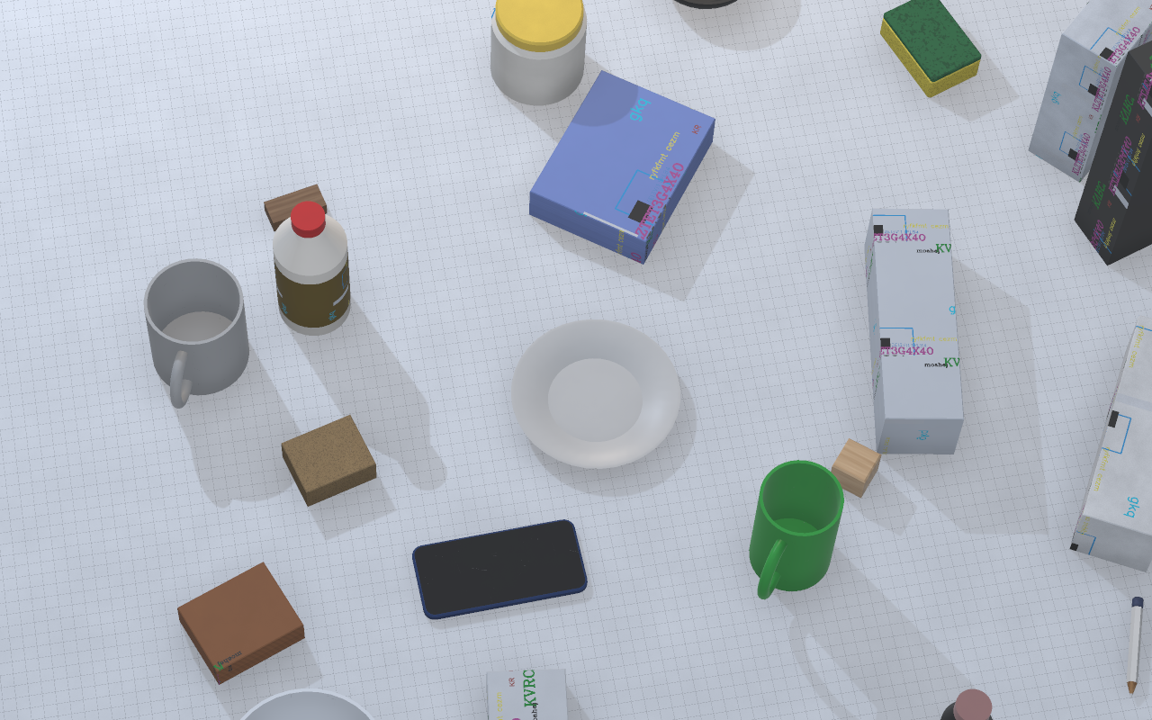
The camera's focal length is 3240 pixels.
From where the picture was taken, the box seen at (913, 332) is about 9.5 ft away.
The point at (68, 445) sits 9.5 ft from the camera.
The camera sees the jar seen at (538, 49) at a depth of 9.8 ft.
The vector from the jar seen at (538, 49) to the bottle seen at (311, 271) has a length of 1.0 ft.
